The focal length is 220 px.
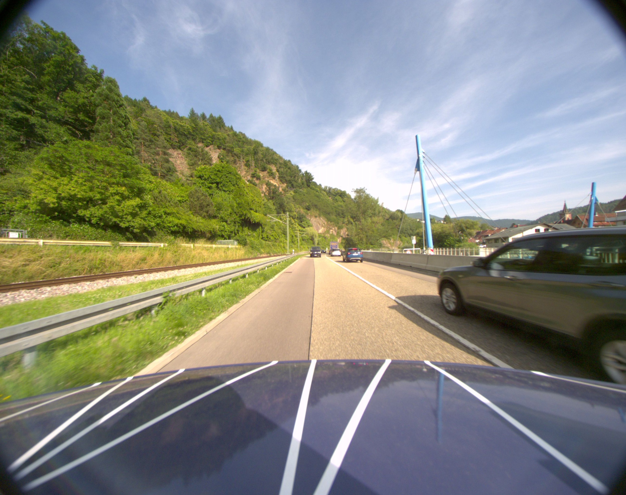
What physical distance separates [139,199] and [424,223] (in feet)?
108

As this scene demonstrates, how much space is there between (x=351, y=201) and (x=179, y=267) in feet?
124

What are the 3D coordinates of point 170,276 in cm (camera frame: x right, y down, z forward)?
(-890, 166, 1364)

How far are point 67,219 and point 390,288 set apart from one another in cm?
2432

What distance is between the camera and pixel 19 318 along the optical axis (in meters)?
4.98

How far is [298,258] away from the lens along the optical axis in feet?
104

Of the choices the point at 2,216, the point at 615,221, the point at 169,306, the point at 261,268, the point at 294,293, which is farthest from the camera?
the point at 615,221

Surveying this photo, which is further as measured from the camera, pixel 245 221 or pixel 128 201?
pixel 245 221

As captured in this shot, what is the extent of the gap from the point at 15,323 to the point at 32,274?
379 inches

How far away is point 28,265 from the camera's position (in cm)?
1070

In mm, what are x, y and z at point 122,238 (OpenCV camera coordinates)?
(-17634, -1012, 20204)

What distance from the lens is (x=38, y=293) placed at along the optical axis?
8.08 metres

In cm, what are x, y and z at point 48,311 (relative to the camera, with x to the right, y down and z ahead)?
(-650, 151, 538)

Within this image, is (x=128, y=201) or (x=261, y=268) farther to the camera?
(x=128, y=201)

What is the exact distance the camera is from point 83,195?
54.7 feet

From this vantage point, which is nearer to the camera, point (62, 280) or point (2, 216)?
point (62, 280)

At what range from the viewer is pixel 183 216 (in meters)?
27.7

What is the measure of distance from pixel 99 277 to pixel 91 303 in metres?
8.23

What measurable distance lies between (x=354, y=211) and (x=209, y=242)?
28925mm

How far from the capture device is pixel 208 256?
25003 millimetres

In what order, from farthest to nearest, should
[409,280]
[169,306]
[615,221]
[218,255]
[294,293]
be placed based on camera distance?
[615,221] → [218,255] → [409,280] → [294,293] → [169,306]

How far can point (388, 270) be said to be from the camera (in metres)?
15.6

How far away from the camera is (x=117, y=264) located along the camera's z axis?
1498 cm
